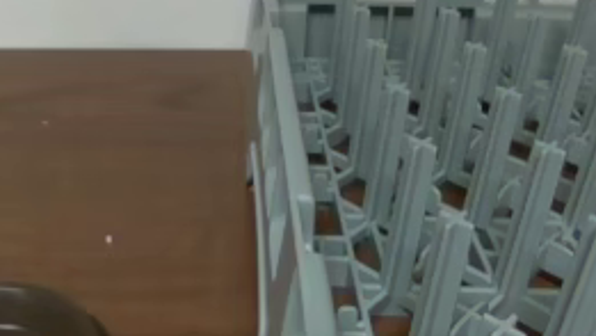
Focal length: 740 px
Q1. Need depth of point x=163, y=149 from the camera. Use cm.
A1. 47.0 centimeters

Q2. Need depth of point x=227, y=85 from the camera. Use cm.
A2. 55.6 centimeters

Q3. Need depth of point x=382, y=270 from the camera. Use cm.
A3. 35.0 centimeters

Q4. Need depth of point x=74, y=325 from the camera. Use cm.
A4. 32.2 centimeters

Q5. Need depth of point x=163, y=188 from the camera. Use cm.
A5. 43.4 centimeters

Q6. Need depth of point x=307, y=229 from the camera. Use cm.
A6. 22.5 centimeters

